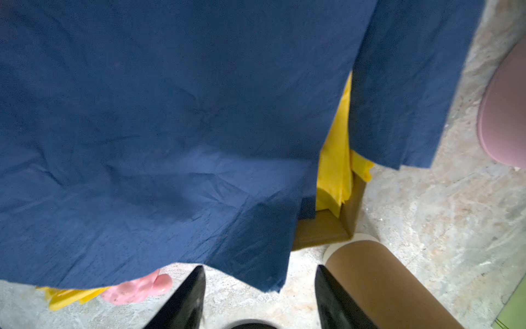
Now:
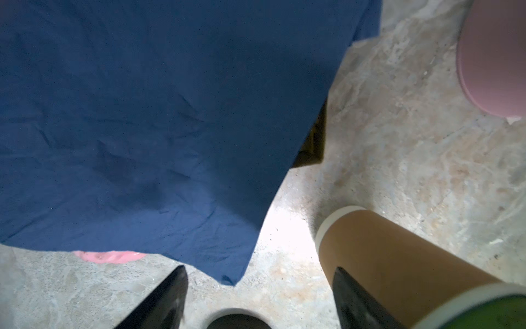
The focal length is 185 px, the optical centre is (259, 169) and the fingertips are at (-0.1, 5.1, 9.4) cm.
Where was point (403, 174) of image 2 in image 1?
[412, 212]
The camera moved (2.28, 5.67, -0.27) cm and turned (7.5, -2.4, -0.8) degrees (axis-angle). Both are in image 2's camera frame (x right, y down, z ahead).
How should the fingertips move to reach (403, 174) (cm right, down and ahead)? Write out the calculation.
In image 1: (412, 212)
Lens distortion: small
Corrected for the turn = (412, 212) rotated by (-7.5, 2.4, 0.8) degrees = (432, 243)
Shift in y = 243 - 174 = 69 px
Pixels from centre = 243 - 169 = 74 px
Depth = (focal length * move down - pixels from centre * move ahead) / shift = (185 * 5.67 - 74 * (-0.27)) / 69 = (1048.95 - (-19.98)) / 69 = 1068.93 / 69 = 15.5 cm
Right of the camera = (x - centre x) * depth / focal length = (403 - 259) * 15.5 / 185 = 12.1 cm
Down from the camera = (y - centre y) * depth / focal length = (174 - 169) * 15.5 / 185 = 0.4 cm
Offset = (right, down, depth) - fingertips = (12.1, 0.4, 15.5) - (-0.1, 5.1, 9.4) = (12.2, -4.7, 6.1) cm
Between the fingers? no
